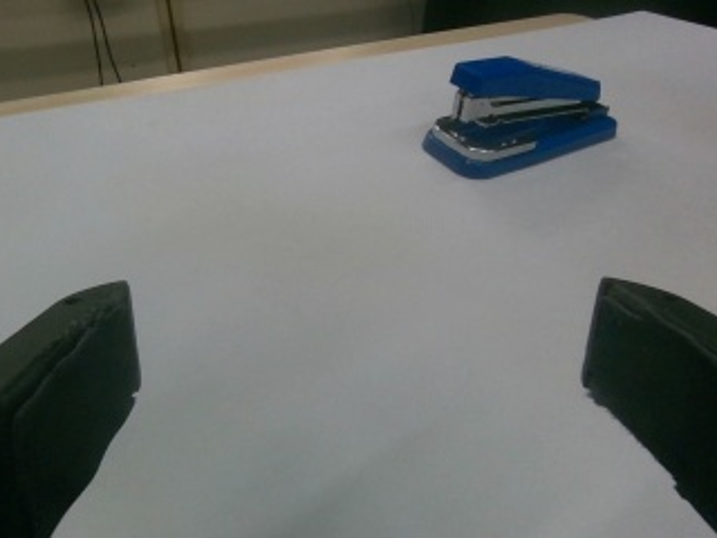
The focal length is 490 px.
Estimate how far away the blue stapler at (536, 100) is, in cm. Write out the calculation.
Physical span ≈ 11.4 cm
Edge pixels: (427, 135), (596, 82)
Span in the image = √((596 − 427)² + (135 − 82)²) = 177 px
Distance = focal length × physical span / span in the image = 490 × 11.4 / 177 = 31.6 cm
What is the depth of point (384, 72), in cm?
42.4
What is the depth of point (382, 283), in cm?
22.3
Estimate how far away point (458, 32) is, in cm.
59.2
